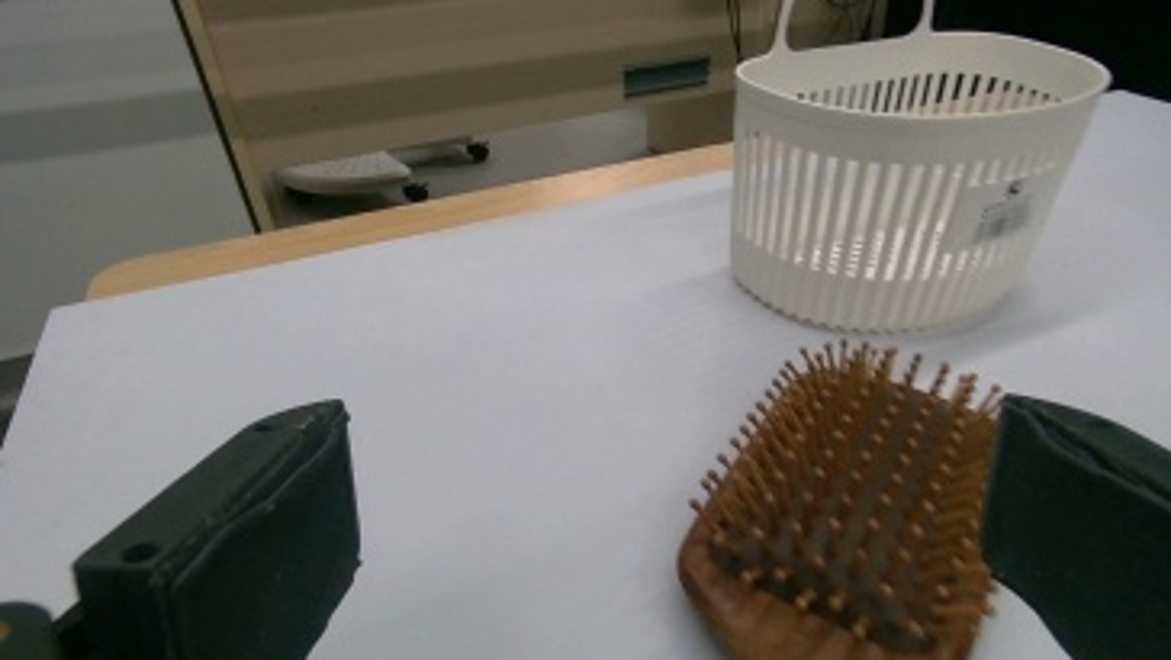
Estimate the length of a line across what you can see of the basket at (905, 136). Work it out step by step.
Real size ≈ 14.4 cm
Edge pixels: (739, 114), (1044, 224)
Size in pixels = √((1044 − 739)² + (224 − 114)²) = 324 px
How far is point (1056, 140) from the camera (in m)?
0.273
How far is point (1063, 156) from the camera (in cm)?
28.3
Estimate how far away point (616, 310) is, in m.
0.346
